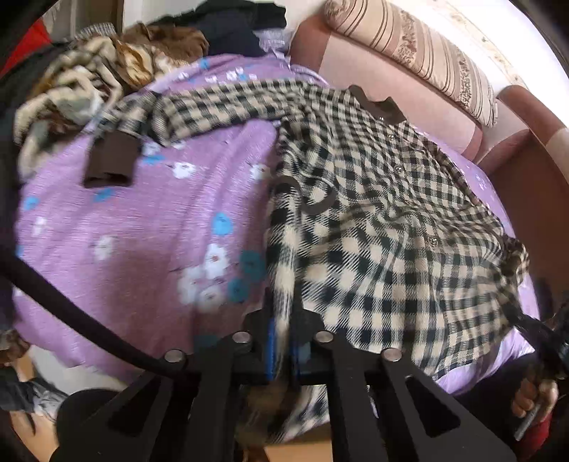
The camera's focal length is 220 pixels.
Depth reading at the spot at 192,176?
20.3 centimetres
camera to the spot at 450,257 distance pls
19.7 centimetres
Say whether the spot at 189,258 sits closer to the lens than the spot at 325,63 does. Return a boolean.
true
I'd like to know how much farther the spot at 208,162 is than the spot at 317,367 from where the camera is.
15.3 centimetres
